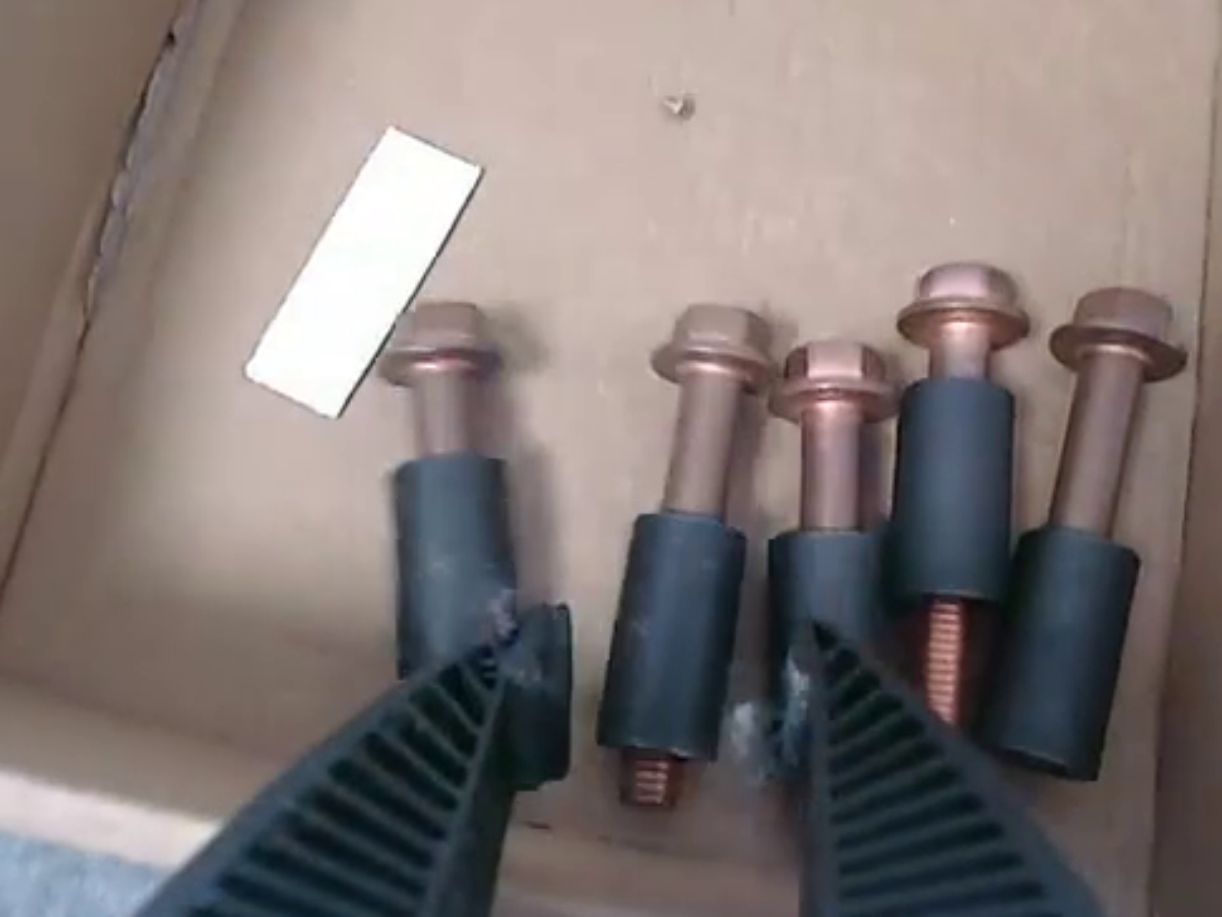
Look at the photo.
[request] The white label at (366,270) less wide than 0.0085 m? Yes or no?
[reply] no
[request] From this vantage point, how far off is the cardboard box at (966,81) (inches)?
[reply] It's roughly 8.1 in from the lens.
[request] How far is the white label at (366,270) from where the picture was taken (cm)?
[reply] Maybe 18.8 cm.
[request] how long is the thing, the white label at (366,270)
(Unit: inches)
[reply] Probably 2.0 in.
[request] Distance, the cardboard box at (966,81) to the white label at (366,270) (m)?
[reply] They're about 0.112 m apart.
